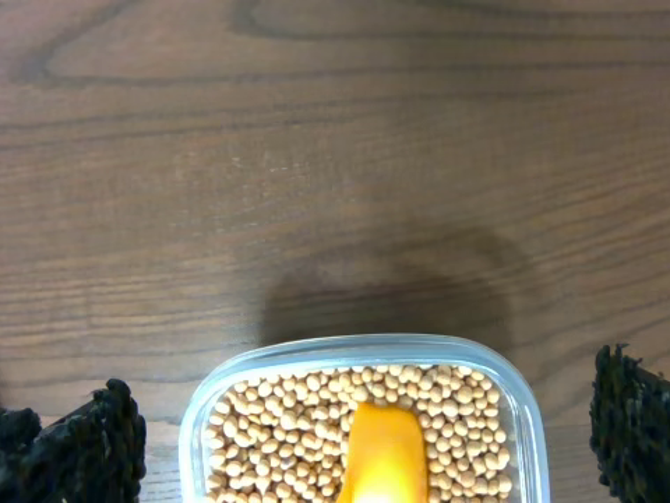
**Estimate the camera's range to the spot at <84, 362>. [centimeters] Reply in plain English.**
From where the picture was taken, the spot at <84, 362> is about 28.4 cm away.

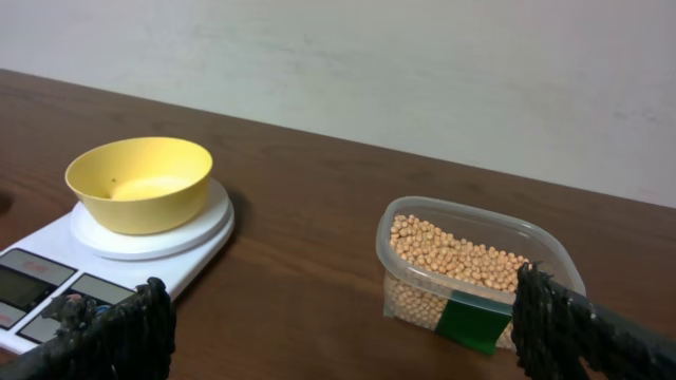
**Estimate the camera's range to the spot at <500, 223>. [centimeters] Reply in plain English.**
From where the picture was taken, the spot at <500, 223> is about 32.6 cm away.

